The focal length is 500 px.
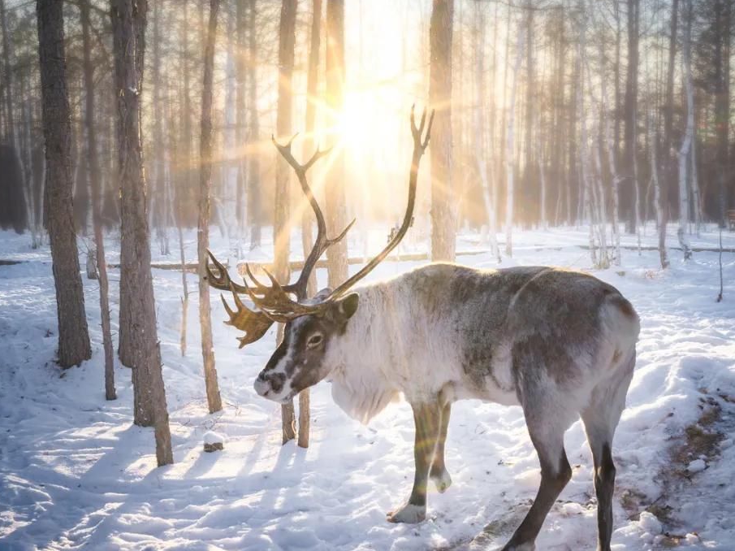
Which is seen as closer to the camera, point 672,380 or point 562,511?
point 562,511

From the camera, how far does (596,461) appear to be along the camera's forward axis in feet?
9.56

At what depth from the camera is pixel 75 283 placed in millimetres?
7502

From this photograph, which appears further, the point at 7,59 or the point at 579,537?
the point at 7,59

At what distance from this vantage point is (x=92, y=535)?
11.8 feet

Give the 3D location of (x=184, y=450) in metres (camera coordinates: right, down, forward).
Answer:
(-1.89, 1.82, 5.29)

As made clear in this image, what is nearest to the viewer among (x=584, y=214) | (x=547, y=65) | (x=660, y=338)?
(x=660, y=338)

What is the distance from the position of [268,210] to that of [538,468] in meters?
35.7

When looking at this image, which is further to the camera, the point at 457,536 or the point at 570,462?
the point at 570,462

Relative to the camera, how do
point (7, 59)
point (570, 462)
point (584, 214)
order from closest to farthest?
point (570, 462), point (7, 59), point (584, 214)

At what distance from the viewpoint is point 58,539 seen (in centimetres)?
362

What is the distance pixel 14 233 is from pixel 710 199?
1712 inches

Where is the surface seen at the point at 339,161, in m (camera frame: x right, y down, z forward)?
(-0.31, -1.29, 5.75)

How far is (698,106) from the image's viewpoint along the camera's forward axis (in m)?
28.1

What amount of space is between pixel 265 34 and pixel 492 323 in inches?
601

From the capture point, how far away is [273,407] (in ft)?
22.0

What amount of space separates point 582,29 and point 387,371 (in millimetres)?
15378

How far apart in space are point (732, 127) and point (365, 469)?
3608 centimetres

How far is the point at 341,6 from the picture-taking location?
587cm

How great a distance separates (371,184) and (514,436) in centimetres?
3223

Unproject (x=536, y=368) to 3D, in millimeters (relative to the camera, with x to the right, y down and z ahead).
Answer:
(1021, 562, 2966)

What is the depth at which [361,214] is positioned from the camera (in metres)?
20.5

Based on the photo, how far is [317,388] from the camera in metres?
7.21
